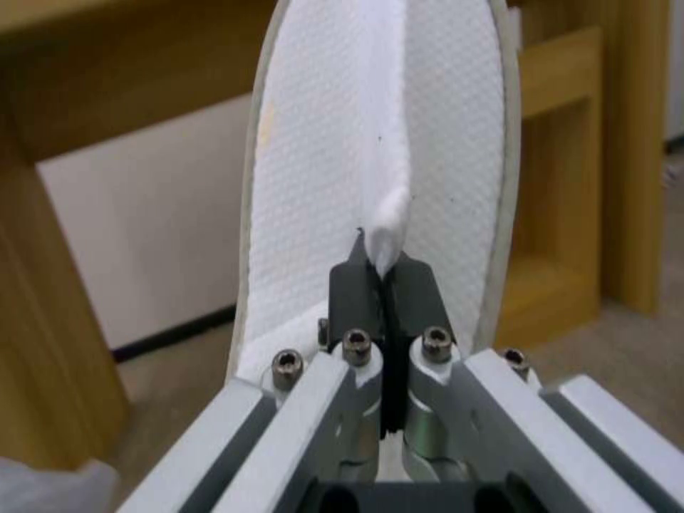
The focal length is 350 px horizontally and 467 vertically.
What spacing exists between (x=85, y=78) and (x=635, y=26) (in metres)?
1.170

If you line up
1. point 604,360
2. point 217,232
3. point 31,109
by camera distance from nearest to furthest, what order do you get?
point 604,360 < point 31,109 < point 217,232

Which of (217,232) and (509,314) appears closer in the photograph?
(509,314)

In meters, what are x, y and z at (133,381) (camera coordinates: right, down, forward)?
(-0.693, 0.311, 1.131)

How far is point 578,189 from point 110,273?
1406mm

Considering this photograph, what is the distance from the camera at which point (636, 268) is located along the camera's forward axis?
73.4 cm

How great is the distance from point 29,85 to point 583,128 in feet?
4.011

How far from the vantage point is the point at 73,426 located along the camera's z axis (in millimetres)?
790

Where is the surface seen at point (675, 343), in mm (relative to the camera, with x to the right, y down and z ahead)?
(650, 127, 658)

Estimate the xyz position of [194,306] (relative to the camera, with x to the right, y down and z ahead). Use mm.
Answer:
(-547, 136, 1264)

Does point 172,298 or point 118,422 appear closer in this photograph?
point 118,422

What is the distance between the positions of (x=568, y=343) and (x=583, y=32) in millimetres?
472

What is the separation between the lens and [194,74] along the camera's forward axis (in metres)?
0.851

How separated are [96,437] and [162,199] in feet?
1.901

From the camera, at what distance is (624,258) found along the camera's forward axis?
2.451ft

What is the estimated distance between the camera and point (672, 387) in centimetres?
59.3

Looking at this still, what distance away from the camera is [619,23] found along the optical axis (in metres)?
0.649

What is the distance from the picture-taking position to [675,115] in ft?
4.625

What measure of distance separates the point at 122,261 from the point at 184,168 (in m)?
0.335

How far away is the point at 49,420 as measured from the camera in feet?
2.385

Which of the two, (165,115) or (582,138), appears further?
(165,115)

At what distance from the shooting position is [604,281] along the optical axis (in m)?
0.807

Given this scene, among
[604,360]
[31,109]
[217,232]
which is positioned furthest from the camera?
[217,232]
